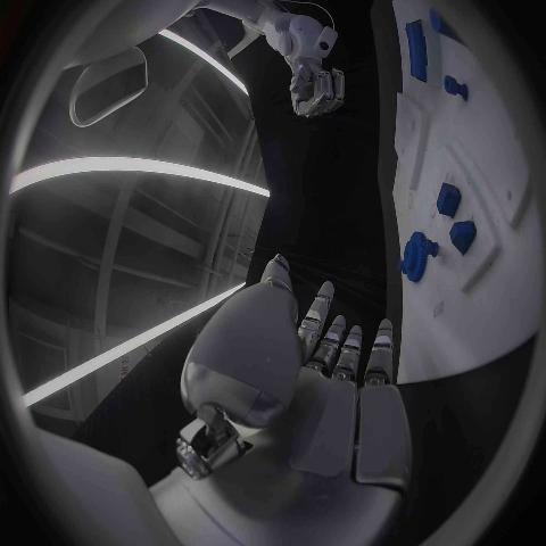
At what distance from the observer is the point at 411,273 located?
16.4cm

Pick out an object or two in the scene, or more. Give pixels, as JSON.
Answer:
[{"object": "board", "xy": [489, 215]}]
